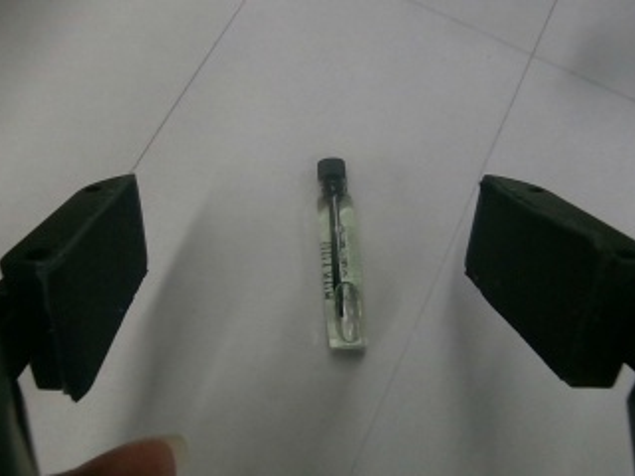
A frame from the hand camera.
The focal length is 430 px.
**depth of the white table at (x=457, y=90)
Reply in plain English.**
The distance from the camera to the white table at (x=457, y=90) is 5.5 in.

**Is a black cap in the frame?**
Yes.

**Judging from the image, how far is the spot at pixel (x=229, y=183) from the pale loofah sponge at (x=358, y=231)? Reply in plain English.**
The camera can't see the pale loofah sponge from here.

